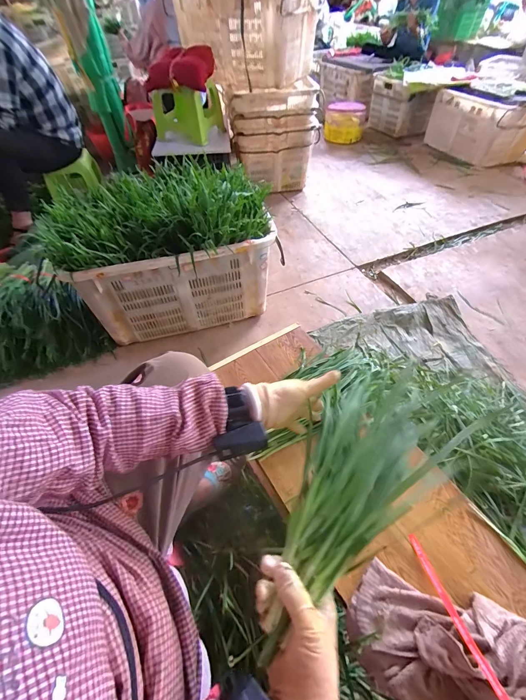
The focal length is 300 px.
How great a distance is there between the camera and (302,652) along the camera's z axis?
0.928ft

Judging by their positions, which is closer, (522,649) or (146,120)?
(522,649)

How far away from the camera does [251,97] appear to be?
139.4cm

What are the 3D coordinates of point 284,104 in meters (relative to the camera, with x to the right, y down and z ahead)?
(0.102, -1.169, 1.441)

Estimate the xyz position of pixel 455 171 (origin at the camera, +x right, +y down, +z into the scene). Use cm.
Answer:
(122.2, -113.4, 192.7)

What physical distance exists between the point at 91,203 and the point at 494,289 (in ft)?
5.09

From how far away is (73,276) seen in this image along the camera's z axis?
851 mm

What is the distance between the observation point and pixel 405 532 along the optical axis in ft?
1.79

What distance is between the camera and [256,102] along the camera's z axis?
1430 millimetres

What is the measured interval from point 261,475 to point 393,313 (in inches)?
31.79

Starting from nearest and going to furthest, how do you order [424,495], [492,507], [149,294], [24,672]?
1. [24,672]
2. [424,495]
3. [492,507]
4. [149,294]

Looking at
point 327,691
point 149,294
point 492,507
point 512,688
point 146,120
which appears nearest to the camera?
point 327,691

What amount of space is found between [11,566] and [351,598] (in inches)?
19.31

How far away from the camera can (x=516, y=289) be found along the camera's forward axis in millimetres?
1275

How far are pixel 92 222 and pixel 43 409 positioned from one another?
77.0cm

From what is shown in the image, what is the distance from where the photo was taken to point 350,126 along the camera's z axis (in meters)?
2.10

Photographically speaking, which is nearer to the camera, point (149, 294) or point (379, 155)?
point (149, 294)

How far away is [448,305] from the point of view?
1.21 m

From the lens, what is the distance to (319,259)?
1436 mm

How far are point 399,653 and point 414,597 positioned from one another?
76 millimetres

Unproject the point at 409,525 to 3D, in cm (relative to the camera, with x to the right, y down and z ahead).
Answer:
(26.5, 31.8, 55.0)

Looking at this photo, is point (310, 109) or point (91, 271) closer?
point (91, 271)

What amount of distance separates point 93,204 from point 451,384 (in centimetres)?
124.8
